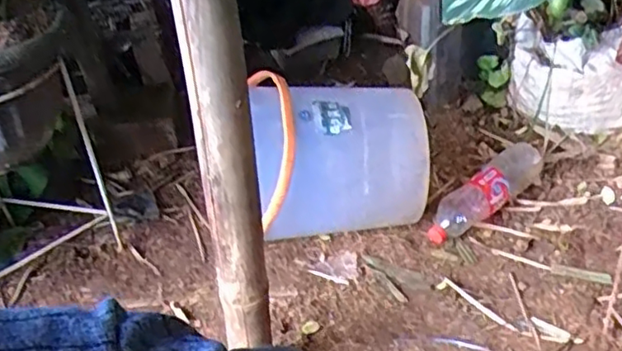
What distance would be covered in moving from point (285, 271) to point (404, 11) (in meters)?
0.923

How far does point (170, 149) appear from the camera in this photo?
1.480 m

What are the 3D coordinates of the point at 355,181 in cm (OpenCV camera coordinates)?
(8.0, 1.0, 113.0)

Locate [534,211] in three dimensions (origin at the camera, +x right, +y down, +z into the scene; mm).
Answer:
(457, 74, 1255)

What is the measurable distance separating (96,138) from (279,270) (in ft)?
1.993

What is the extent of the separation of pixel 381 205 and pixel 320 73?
0.647 metres

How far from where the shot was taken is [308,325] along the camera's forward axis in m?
1.060

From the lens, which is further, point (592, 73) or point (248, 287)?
point (592, 73)

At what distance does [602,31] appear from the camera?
131.6 cm

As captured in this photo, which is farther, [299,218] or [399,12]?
[399,12]

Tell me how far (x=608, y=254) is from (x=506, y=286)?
0.211 metres

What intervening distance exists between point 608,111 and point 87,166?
115.5cm

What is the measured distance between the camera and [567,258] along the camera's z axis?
3.707ft

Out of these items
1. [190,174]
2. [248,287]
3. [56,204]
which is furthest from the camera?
[190,174]

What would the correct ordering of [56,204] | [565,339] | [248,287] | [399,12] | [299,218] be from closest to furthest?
[248,287], [565,339], [299,218], [56,204], [399,12]

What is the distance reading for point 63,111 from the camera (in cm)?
121.0

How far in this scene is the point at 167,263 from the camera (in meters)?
1.241

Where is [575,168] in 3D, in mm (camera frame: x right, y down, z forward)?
(578, -16, 1339)

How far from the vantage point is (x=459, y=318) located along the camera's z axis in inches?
41.41

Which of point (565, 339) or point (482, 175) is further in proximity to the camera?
point (482, 175)

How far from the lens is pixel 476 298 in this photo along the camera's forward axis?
1.078m

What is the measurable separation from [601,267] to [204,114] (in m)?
0.815

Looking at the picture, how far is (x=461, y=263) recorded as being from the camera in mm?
1152
